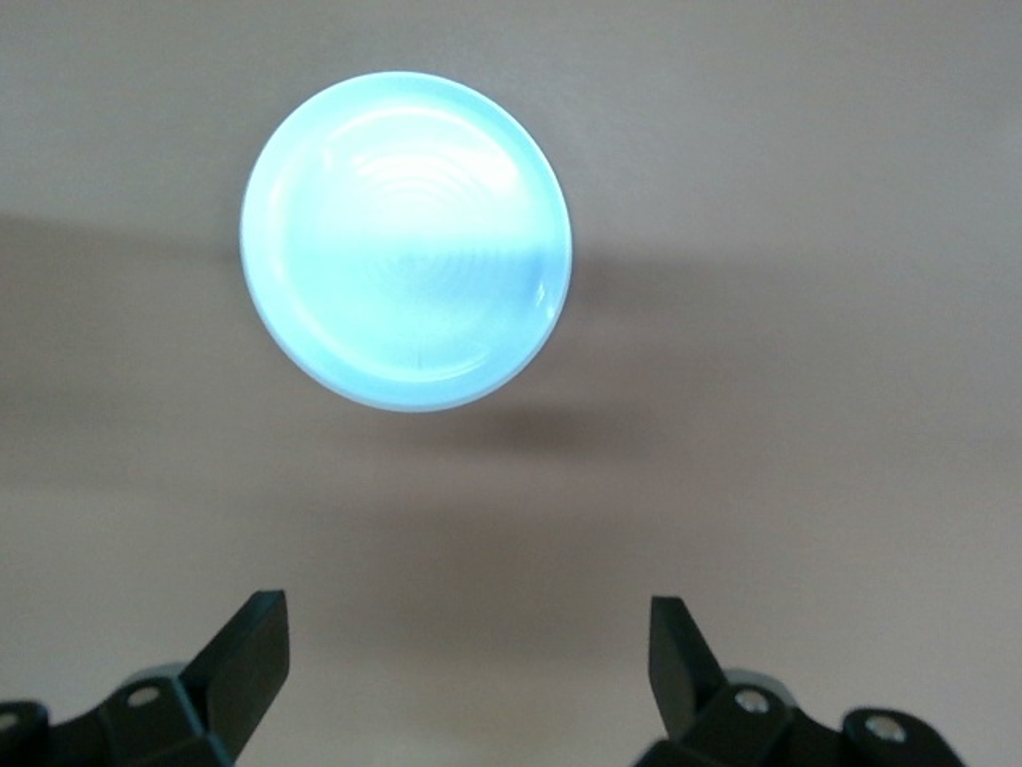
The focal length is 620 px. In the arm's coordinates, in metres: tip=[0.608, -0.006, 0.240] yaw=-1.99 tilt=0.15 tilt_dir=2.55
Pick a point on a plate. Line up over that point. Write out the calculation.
Plate: pixel (406, 243)
Where the gripper would land: (502, 386)
Gap right in the picture ≈ -0.055 m
Gap up in the picture ≈ 0.087 m
Picture right, in the arm's axes = (cos(yaw), sin(yaw)) = (cos(-1.99), sin(-1.99)) = (-0.407, -0.913)
Picture up, in the arm's axes = (-sin(yaw), cos(yaw)) = (0.913, -0.407)
Move = gap right × picture right + gap up × picture up = -0.055 × (-0.407, -0.913) + 0.087 × (0.913, -0.407) = (0.102, 0.015) m
New position = tip + move = (0.608, -0.006) + (0.102, 0.015) = (0.710, 0.009) m
Length of the move = √(0.102² + 0.015²) = 0.103 m
Lined up before moving (within 0.02 m)? 0.103 ≥ 0.02, so no
